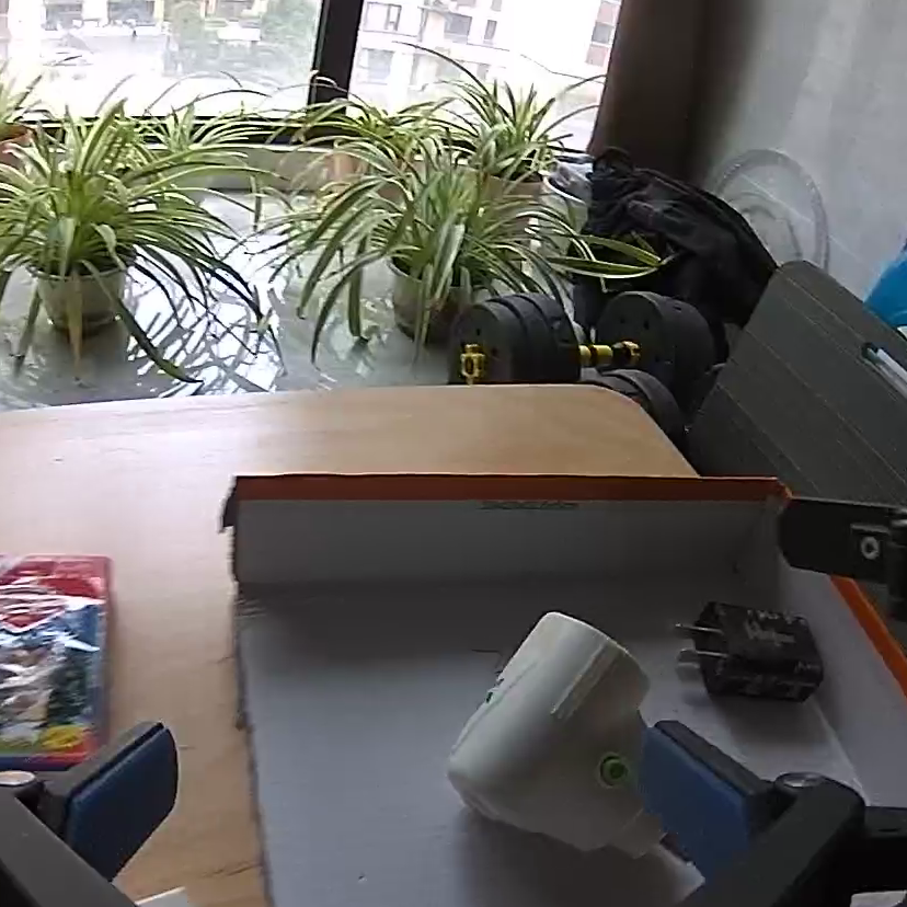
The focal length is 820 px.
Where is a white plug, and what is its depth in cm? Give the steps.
Position in the image: (546, 759)
Opposite edges: (537, 832), (627, 652)
Span in the image = √((627 − 537)² + (832 − 652)²) = 201 px
Physical span ≈ 5.5 cm
Distance = focal length × physical span ÷ span in the image = 820 × 5.5 ÷ 201 = 22.4 cm
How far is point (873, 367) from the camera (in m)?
0.675
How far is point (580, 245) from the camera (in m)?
1.170
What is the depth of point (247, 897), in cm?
21.1
